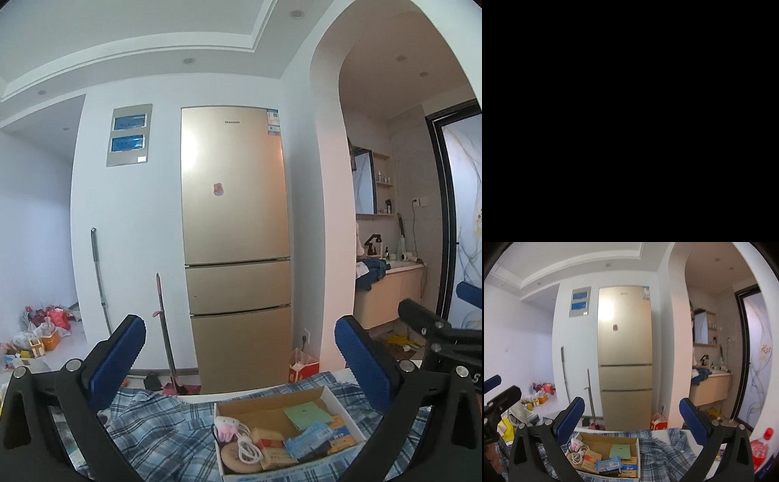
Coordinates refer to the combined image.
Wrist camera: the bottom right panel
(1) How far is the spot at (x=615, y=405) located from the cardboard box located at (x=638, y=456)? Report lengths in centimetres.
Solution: 84.0 centimetres
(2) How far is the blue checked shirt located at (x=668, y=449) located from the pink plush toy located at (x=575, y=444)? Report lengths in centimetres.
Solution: 31.9 centimetres
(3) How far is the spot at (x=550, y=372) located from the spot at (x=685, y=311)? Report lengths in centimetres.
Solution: 361.6 centimetres
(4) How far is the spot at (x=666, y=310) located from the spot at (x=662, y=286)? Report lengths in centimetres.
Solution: 43.6 centimetres
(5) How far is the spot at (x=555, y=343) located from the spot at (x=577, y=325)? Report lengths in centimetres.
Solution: 46.5 centimetres
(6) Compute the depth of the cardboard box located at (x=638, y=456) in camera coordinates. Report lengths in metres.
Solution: 0.284 metres
